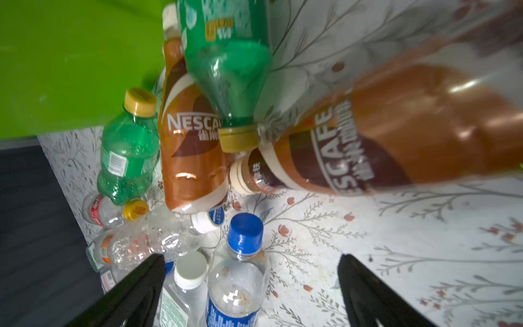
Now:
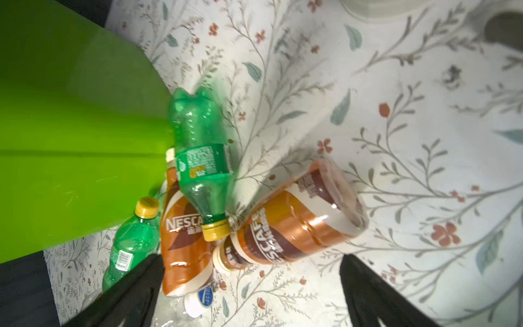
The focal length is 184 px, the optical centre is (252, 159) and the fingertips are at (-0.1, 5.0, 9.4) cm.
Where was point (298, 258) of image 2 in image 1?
[387, 192]
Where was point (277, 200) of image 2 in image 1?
[379, 90]
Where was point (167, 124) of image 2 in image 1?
out of view
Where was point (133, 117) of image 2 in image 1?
out of view
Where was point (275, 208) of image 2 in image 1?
[371, 104]
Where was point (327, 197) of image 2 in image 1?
out of view
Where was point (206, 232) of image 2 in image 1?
[224, 140]
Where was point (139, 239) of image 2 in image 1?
[133, 142]
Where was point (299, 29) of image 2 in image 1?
out of view
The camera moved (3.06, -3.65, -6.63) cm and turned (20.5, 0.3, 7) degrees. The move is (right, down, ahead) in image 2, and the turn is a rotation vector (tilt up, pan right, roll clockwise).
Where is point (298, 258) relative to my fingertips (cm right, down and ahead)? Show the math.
In image 1: (387, 192)
Lens distortion: small
Corrected for the turn = (387, 192) rotated by (-20.5, -0.3, -7) degrees = (410, 247)
Parallax in x = 410 - 298 = 112 px
Pixels from centre = 410 - 252 = 158 px
Depth = (focal length · move right - pixels from centre · move ahead) / parallax = (184 · 3.06 - 158 · (-6.63)) / 112 = (563.04 - (-1047.54)) / 112 = 1610.58 / 112 = 14.4 cm
Right of the camera ≈ 3.7 cm
Down from the camera ≈ 7.3 cm
From the fingertips = (right, down, depth) - fingertips = (3.7, 7.3, 14.4) - (-0.1, 5.0, 9.4) = (3.8, 2.3, 5.0) cm
Is that point where the fingertips would close? no
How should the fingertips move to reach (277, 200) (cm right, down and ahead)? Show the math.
In image 1: (379, 90)
Lens distortion: small
Corrected for the turn = (379, 90) rotated by (-20.5, -0.3, -7) degrees = (363, 145)
Parallax in x = 363 - 277 = 86 px
Pixels from centre = 363 - 252 = 111 px
Depth = (focal length · move right - pixels from centre · move ahead) / parallax = (184 · 3.06 - 111 · (-6.63)) / 86 = (563.04 - (-735.93)) / 86 = 1298.97 / 86 = 15.1 cm
Right of the camera ≈ 2.0 cm
Down from the camera ≈ 3.2 cm
From the fingertips = (right, down, depth) - fingertips = (2.0, 3.2, 15.1) - (-0.1, 5.0, 9.4) = (2.1, -1.8, 5.7) cm
Is that point where the fingertips would close? no
